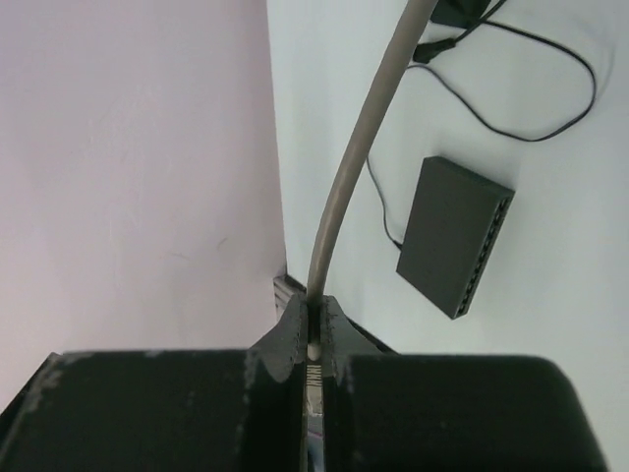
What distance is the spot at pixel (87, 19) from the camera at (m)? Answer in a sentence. Along the camera's viewing axis, the spot at pixel (87, 19) is 0.615m out.
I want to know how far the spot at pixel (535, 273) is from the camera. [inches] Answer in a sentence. From where the picture was taken, the spot at pixel (535, 273) is about 15.4in away.
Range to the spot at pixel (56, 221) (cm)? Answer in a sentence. In camera coordinates, the spot at pixel (56, 221) has a depth of 67.3cm.
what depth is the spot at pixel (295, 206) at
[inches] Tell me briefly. The spot at pixel (295, 206) is at a depth of 32.4in.
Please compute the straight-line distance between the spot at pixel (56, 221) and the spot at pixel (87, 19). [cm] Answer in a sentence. A string stretched from the spot at pixel (56, 221) to the spot at pixel (87, 19) would measure 34.0cm.
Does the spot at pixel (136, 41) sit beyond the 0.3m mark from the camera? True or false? true
